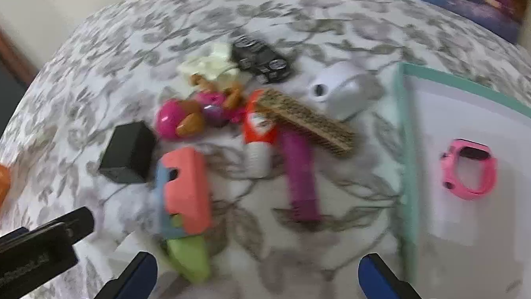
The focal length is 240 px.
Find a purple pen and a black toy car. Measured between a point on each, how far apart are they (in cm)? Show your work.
Purple pen: at (296, 147), depth ≈ 18.3 cm
Black toy car: at (252, 54), depth ≈ 21.2 cm
Gap in the image plane ≈ 10.2 cm
Depth gap = 21.2 - 18.3 = 2.9 cm
Straight-line distance = √(gap in the image plane² + depth gap²) = √(10.2² + 2.9²) = 10.6 cm
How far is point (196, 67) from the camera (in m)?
0.209
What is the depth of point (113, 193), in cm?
20.7
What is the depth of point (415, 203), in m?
0.135
